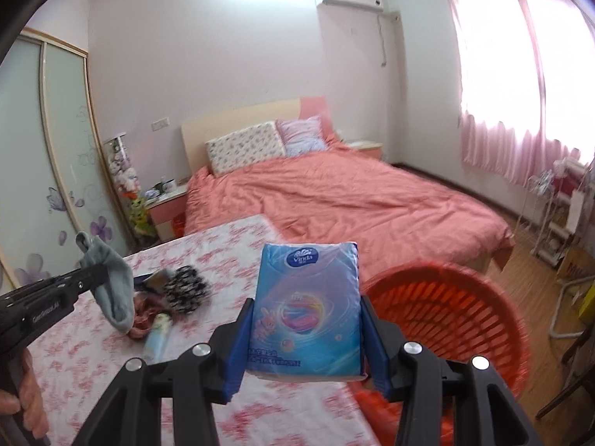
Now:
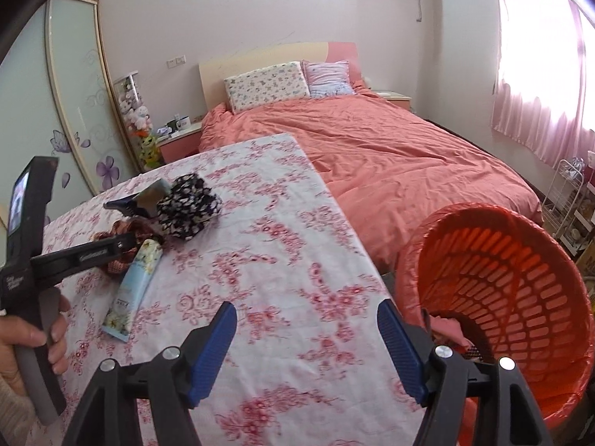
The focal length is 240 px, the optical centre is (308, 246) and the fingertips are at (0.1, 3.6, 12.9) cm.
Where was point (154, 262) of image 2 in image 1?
[167, 329]
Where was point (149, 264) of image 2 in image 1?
[163, 331]
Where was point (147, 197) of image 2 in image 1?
[155, 280]
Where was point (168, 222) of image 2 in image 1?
[175, 301]
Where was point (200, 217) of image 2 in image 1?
[197, 298]
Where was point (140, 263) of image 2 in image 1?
[157, 331]
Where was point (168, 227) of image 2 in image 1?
[175, 305]
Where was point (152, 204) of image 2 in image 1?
[159, 285]
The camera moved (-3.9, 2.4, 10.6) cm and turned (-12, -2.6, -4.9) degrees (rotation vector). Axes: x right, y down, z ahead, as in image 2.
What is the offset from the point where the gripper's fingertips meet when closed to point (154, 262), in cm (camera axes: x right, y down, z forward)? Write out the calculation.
Same point in image 1: (167, 329)
Lens distortion: too large to triangulate
Depth ≈ 20.6 cm
Right of the camera ≈ -15.5 cm
Down from the camera ≈ 1.6 cm
Offset = (right, down, depth) - fingertips = (-15.5, 1.6, 20.6) - (0.1, 3.6, 12.9) = (-15.6, -2.0, 7.7) cm
If I closed now, would that point be between the fingertips? no
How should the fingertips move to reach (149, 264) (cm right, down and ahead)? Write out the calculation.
Same point in image 1: (163, 331)
Lens distortion: too large to triangulate
Depth ≈ 19.9 cm
Right of the camera ≈ -15.7 cm
Down from the camera ≈ 1.8 cm
Offset = (right, down, depth) - fingertips = (-15.7, 1.8, 19.9) - (0.1, 3.6, 12.9) = (-15.8, -1.8, 7.0) cm
If I closed now, would that point be between the fingertips? no
